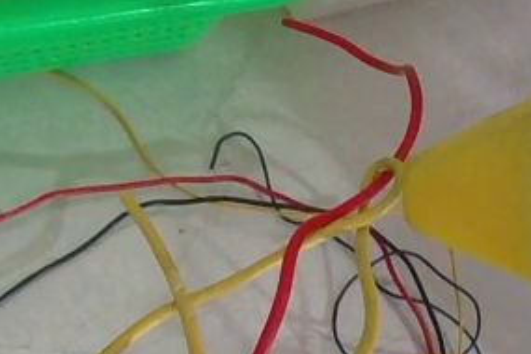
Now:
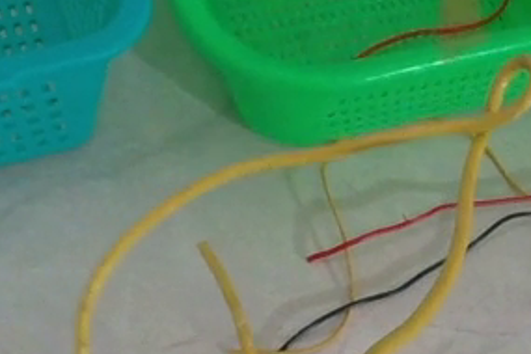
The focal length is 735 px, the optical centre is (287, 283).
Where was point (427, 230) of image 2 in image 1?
[33, 223]
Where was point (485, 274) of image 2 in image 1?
[104, 279]
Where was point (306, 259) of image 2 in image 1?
out of view
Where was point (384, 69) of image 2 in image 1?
out of view
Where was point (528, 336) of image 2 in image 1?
out of view
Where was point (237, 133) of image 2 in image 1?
out of view
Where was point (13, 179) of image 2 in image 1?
out of view
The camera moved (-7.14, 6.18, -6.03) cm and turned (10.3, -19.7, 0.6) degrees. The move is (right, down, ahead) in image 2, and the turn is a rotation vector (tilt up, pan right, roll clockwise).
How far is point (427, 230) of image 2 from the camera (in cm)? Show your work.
Same point in image 1: (33, 223)
Lens distortion: small
Corrected for the turn = (33, 223) rotated by (-10.3, 19.7, -0.6) degrees = (296, 358)
Parallax in x = 296 - 427 = -131 px
Pixels from centre = 296 - 287 = 9 px
Depth = (focal length × move right - pixels from centre × move ahead) / parallax = (735 × (-7.14) - 9 × (-6.03)) / (-131) = (-5247.9 - (-54.27)) / (-131) = -5193.63 / (-131) = 39.6 cm
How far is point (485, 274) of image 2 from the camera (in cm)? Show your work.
Same point in image 1: (104, 279)
Lens distortion: small
Corrected for the turn = (104, 279) rotated by (-10.3, 19.7, -0.6) degrees = (361, 413)
Parallax in y = 413 - 274 = 139 px
Pixels from centre = 413 - 283 = 130 px
Depth = (focal length × move down - pixels from centre × move ahead) / parallax = (735 × 6.18 - 130 × (-6.03)) / 139 = (4542.3 - (-783.9)) / 139 = 5326.2 / 139 = 38.3 cm
